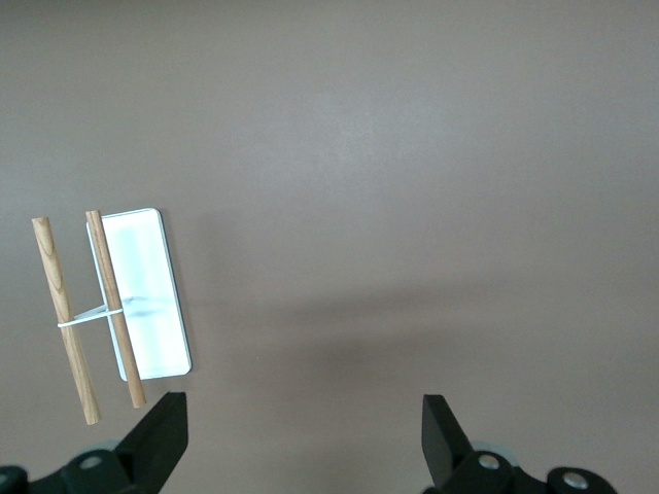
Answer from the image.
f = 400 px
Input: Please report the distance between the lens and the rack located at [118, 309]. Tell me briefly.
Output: About 18.2 in from the camera.
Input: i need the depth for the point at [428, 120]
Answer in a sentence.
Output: The point at [428, 120] sits about 19.8 in away.
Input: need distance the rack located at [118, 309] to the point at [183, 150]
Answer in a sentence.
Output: I get 8.6 in.
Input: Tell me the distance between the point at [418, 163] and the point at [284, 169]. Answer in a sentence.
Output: I'd say 6.8 in.
